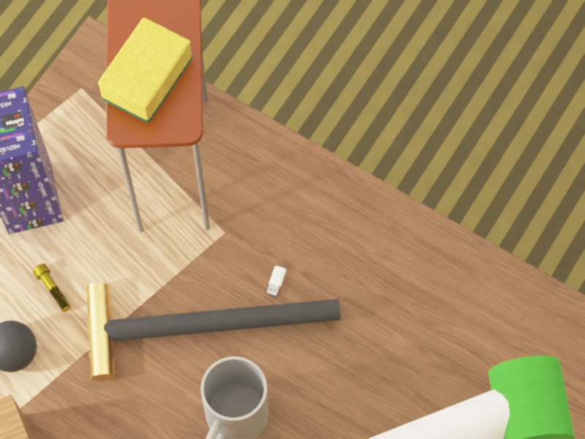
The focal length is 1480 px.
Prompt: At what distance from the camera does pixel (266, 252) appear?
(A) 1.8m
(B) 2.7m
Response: A

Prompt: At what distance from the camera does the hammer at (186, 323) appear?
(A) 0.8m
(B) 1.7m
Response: B

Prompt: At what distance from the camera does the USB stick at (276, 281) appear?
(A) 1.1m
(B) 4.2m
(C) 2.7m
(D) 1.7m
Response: D

